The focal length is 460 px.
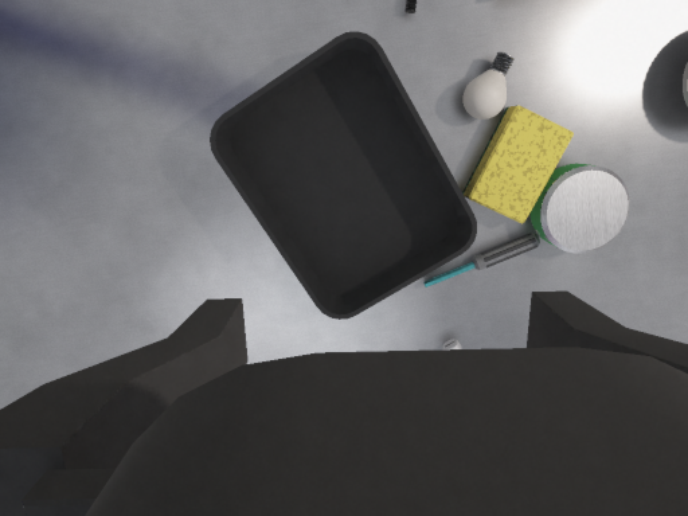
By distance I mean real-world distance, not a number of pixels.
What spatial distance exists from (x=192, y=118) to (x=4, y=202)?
21.3 centimetres

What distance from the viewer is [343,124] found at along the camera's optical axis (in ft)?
1.467

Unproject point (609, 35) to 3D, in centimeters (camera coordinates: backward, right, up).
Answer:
(-43.0, 24.7, 20.7)

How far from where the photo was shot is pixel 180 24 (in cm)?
42.6

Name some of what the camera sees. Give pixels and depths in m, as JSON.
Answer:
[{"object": "bulb", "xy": [488, 89], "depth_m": 0.407}, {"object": "can", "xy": [581, 208], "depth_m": 0.438}, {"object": "screwdriver", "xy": [492, 257], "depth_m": 0.469}, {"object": "bin", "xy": [344, 176], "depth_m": 0.460}, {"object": "sponge", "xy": [518, 163], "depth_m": 0.432}]

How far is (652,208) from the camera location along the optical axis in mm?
474

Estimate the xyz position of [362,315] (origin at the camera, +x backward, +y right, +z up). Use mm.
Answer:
(-503, 20, -62)

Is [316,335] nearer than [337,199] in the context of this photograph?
No

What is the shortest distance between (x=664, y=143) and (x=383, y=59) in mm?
298

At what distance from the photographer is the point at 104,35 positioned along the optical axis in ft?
1.404

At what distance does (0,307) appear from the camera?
49.9 centimetres

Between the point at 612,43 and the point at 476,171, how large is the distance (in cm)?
16.8

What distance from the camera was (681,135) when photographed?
45.4 centimetres

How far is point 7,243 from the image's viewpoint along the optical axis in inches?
18.90

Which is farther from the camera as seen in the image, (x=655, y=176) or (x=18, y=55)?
(x=655, y=176)

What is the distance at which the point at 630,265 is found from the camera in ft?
1.607

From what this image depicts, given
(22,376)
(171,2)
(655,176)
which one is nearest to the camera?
(171,2)

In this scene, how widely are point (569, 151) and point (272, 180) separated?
296 millimetres
